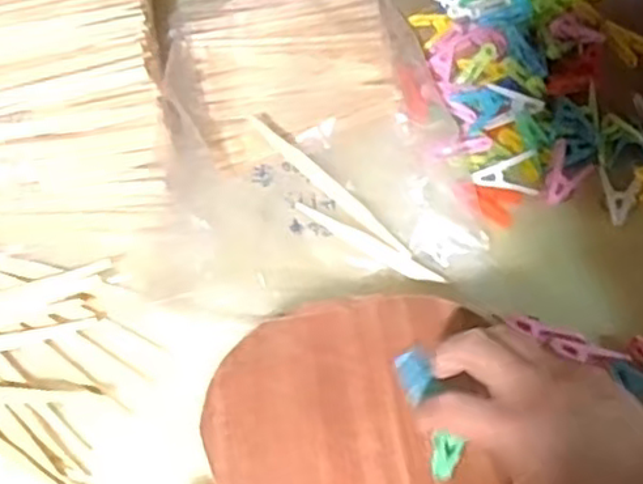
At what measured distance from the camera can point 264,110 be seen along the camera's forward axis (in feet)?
2.34

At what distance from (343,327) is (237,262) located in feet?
0.42

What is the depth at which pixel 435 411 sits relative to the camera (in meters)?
0.42

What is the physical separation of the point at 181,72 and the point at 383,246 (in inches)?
8.79

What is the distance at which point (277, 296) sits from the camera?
0.61 meters

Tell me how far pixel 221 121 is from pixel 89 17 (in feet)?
0.45

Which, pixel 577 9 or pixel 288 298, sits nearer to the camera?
pixel 288 298

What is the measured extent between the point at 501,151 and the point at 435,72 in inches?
4.19

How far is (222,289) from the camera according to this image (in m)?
0.62

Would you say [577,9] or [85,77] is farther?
[577,9]

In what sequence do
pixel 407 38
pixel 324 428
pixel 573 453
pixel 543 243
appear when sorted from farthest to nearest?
pixel 407 38
pixel 543 243
pixel 324 428
pixel 573 453

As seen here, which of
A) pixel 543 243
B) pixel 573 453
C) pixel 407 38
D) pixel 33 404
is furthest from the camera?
pixel 407 38

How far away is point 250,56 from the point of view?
2.351 feet

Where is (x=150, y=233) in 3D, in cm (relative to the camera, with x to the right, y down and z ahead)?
(-13.0, -0.6, 63.7)

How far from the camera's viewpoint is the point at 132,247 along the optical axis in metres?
0.63

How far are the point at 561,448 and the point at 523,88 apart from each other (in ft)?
1.26

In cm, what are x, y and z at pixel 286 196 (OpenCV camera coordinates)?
(-2.7, -3.5, 64.0)

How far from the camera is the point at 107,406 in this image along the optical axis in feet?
1.90

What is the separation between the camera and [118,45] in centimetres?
68.3

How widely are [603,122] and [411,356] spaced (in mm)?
307

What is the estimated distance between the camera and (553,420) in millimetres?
392

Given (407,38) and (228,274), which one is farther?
(407,38)

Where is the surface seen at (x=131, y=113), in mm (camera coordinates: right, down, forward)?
(-151, -102, 663)
